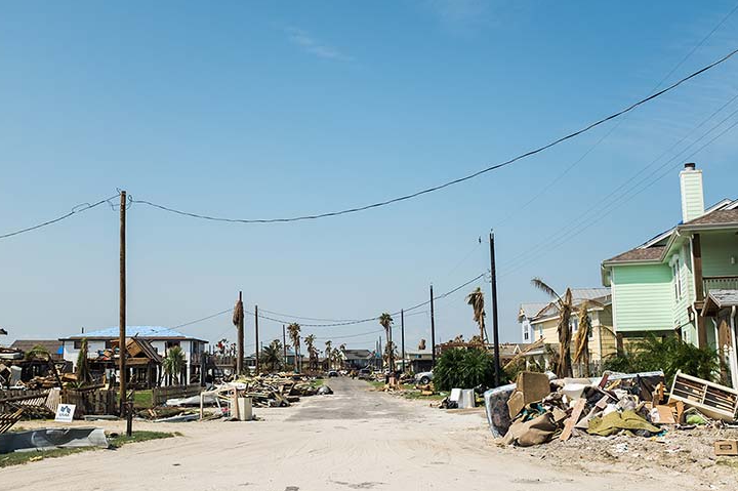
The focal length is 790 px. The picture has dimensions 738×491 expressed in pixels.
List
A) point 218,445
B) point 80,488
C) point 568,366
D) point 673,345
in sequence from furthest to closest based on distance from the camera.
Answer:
point 568,366 > point 673,345 > point 218,445 > point 80,488

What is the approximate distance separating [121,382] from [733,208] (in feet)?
81.2

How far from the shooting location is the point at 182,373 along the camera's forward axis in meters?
77.5

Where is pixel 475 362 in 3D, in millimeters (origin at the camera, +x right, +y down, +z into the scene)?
(6422, 7070, 48005)

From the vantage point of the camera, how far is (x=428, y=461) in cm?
1701

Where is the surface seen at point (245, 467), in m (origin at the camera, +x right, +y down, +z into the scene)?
(-2.48, 4.48, 16.08)

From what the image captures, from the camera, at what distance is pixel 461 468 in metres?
15.7

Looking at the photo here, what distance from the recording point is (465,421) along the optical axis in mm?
30341

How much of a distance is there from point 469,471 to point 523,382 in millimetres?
6951

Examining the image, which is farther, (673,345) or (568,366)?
(568,366)

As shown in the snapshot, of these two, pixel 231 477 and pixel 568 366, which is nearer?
pixel 231 477

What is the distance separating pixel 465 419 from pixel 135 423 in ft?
41.9

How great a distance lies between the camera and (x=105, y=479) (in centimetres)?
1446

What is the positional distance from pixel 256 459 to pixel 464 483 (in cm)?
598

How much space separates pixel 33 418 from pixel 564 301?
24140mm

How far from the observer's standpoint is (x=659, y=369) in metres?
27.3

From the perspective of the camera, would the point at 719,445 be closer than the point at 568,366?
Yes

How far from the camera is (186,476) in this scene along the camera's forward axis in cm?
1489

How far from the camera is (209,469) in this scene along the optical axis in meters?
15.9

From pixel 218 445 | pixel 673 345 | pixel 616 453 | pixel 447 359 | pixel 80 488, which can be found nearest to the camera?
pixel 80 488

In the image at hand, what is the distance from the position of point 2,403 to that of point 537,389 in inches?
734

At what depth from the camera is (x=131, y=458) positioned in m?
18.2

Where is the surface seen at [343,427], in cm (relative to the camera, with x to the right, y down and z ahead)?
(-91, 663, 2895)
